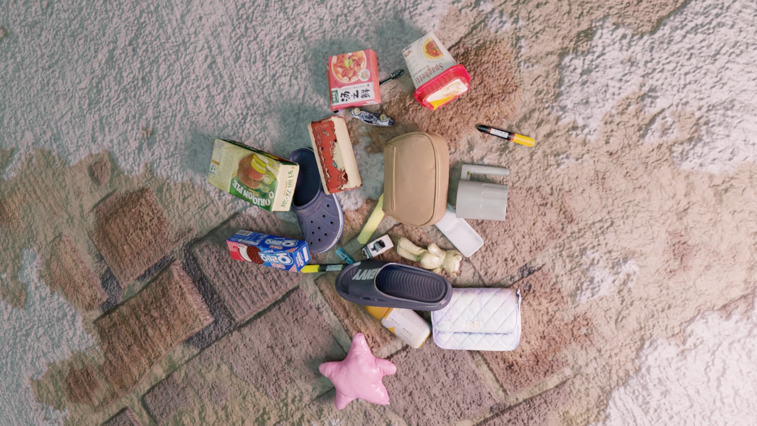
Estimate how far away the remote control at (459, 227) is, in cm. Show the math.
Edges: (445, 212), (479, 248)
Physical size parallel to the image plane ≈ 11.2 cm
Apparent size = √((479 − 445)² + (248 − 212)²) = 50 px
Focal length ≈ 540 px
Distance = focal length × physical size / apparent size = 540 × 11.2 / 50 = 121.0 cm
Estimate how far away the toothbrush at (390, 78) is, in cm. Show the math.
Edges: (333, 111), (404, 70)
Physical size parallel to the image plane ≈ 18.4 cm
Apparent size = √((404 − 333)² + (111 − 70)²) = 82 px
Distance = focal length × physical size / apparent size = 540 × 18.4 / 82 = 121.2 cm
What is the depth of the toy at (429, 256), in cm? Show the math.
Edges: (395, 246), (461, 266)
Physical size parallel to the image plane ≈ 15.2 cm
Apparent size = √((461 − 395)² + (266 − 246)²) = 69 px
Distance = focal length × physical size / apparent size = 540 × 15.2 / 69 = 119.0 cm
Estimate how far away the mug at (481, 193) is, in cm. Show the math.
Edges: (481, 165), (481, 219)
Physical size parallel to the image plane ≈ 11.7 cm
Apparent size = 219 − 165 = 54 px
Distance = focal length × physical size / apparent size = 540 × 11.7 / 54 = 117.0 cm
